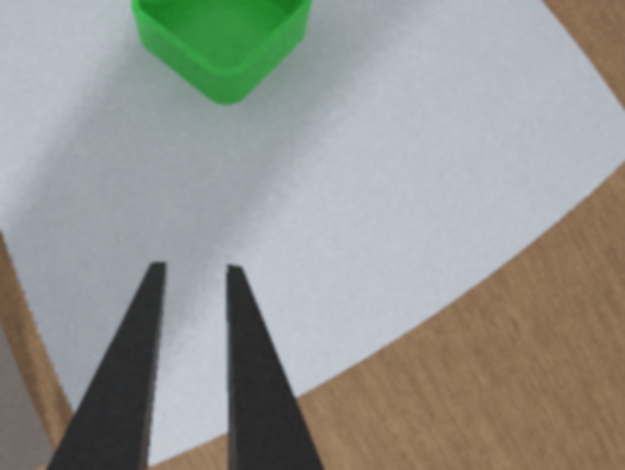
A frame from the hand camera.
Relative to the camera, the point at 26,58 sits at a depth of 356 mm.
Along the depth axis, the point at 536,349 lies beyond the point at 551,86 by 692 mm.
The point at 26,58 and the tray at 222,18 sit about 164 mm from each other.
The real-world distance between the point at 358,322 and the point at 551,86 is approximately 265 mm.
